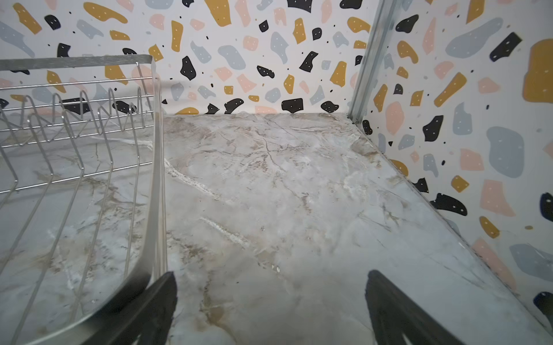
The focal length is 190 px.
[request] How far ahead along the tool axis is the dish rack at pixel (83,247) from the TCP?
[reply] Depth-wise, along the approach, the dish rack at pixel (83,247) lies in front of the fingers by 8.2 cm.
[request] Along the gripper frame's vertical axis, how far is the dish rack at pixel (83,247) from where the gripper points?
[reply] For the arm to point straight at the dish rack at pixel (83,247), its up/down shift in the gripper frame is 6.5 cm down.
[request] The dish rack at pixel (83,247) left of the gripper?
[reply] yes
